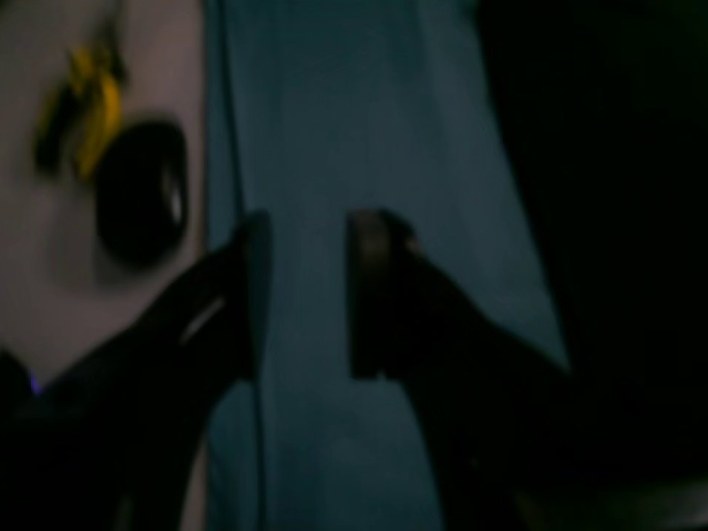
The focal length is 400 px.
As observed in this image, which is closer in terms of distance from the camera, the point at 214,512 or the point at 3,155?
the point at 214,512

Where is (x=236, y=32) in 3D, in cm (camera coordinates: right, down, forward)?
(-9.6, -19.0, 32.0)

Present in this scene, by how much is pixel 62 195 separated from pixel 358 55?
25.1 centimetres

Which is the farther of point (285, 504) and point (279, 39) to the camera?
point (279, 39)

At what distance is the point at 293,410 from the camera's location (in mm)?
245

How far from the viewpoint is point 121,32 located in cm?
32.6

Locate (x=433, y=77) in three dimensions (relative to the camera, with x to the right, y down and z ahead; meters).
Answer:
(0.058, -0.138, 0.302)

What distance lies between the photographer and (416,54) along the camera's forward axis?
12.10 inches

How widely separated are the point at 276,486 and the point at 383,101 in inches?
10.59

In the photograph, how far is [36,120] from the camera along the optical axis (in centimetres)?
30.8

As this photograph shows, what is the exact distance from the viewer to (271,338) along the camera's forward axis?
256 mm

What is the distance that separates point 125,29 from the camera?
12.86 inches

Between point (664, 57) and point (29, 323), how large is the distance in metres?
0.493

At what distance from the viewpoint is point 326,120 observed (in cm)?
29.6

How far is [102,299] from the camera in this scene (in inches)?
10.56

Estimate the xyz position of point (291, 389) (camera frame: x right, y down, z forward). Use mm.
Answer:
(-39, 78, 248)

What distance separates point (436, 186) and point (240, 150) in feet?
0.473

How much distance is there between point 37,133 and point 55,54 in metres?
0.076

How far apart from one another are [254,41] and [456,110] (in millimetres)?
169

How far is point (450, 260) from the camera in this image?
10.58 inches
